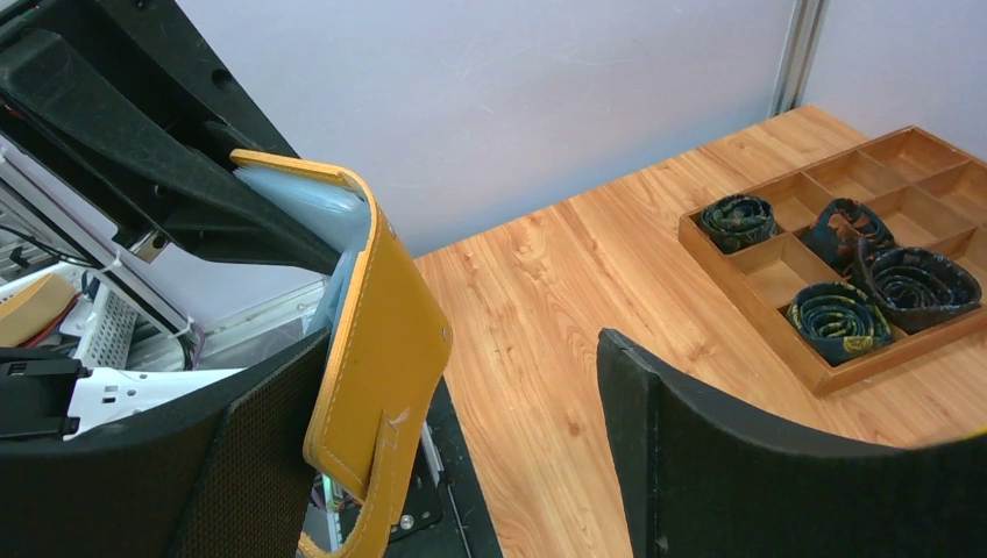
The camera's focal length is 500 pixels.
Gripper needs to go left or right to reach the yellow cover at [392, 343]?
Left

